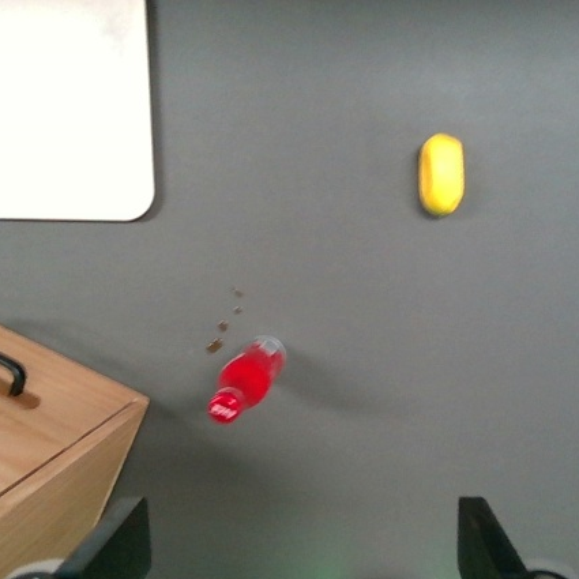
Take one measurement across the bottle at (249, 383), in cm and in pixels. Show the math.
Physical size: about 5.0 cm
Edges: (228, 362), (263, 397)
Size in the image = sqrt((263 - 228)^2 + (397 - 362)^2) = 49 px
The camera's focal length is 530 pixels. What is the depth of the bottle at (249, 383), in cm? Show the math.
Depth = focal length * physical size / size in the image = 530 * 5.0 / 49 = 54.1 cm
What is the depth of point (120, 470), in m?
0.688
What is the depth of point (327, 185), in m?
0.601
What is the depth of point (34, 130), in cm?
60.3
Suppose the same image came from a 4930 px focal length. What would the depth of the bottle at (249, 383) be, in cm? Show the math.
Depth = focal length * physical size / size in the image = 4930 * 5.0 / 49 = 503.1 cm
